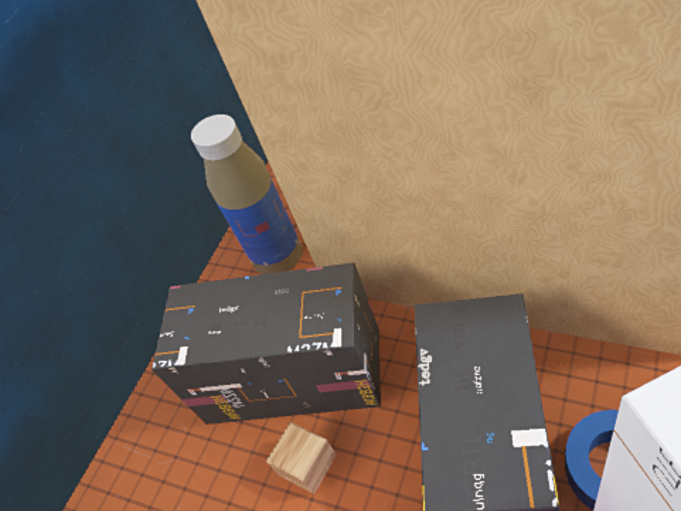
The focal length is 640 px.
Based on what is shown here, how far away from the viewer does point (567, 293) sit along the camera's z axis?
38.9cm

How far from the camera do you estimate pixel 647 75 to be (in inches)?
9.91

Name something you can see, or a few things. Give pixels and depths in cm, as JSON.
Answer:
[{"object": "block", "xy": [302, 457], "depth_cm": 39.0}, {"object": "bottle", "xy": [247, 196], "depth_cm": 44.9}, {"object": "box", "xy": [271, 346], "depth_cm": 37.7}]

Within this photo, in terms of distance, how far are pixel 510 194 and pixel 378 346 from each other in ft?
0.536

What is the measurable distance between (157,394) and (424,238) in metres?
0.230

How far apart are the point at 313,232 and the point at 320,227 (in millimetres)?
11

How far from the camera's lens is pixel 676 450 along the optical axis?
0.585 feet

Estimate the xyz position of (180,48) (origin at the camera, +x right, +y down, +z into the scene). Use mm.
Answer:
(-185, -241, 760)

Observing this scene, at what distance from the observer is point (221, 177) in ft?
1.439

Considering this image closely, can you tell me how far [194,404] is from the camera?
425 millimetres

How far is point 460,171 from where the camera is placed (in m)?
0.337

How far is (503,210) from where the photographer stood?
0.349 m

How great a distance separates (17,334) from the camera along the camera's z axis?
2.034ft

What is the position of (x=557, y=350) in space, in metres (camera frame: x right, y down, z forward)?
(0.145, 0.064, 0.421)

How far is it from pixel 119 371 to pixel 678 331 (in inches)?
23.51
